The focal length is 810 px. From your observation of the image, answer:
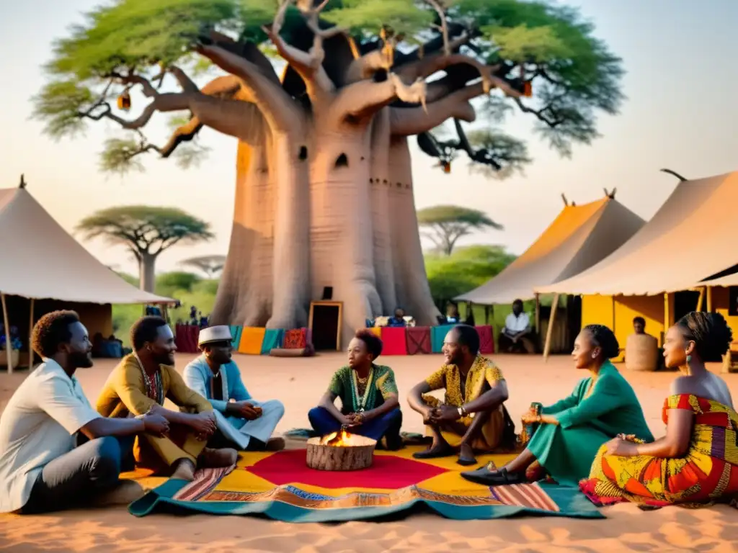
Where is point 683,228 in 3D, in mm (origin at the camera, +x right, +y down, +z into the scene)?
(5663, -863, 14648)

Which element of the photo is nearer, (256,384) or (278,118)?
(256,384)

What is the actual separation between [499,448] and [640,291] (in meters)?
7.85

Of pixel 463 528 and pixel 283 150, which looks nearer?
pixel 463 528

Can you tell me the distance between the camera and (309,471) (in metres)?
5.35

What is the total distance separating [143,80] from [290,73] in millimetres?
4084

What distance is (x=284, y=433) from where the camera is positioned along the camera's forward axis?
23.0 ft

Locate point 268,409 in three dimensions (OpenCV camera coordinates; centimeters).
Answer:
(-78, 103, 628)

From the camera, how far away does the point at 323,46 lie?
71.2ft

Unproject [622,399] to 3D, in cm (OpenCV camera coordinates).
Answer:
(152, 74, 489)

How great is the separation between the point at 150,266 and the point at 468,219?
50.5 feet

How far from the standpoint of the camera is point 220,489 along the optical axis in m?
4.82

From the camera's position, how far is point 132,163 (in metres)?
24.3

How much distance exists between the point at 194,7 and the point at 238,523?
1568 centimetres

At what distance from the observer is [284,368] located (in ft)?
46.3

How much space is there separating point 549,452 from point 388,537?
1.43 m

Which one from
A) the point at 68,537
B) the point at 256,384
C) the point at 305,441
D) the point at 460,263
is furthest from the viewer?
the point at 460,263

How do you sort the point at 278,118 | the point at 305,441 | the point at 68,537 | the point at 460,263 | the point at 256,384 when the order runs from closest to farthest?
the point at 68,537, the point at 305,441, the point at 256,384, the point at 278,118, the point at 460,263

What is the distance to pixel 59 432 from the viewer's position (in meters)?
4.36

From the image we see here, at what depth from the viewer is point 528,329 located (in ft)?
59.4

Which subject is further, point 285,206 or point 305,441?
point 285,206

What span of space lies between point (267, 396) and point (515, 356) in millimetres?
8316

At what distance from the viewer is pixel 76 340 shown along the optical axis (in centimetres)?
436
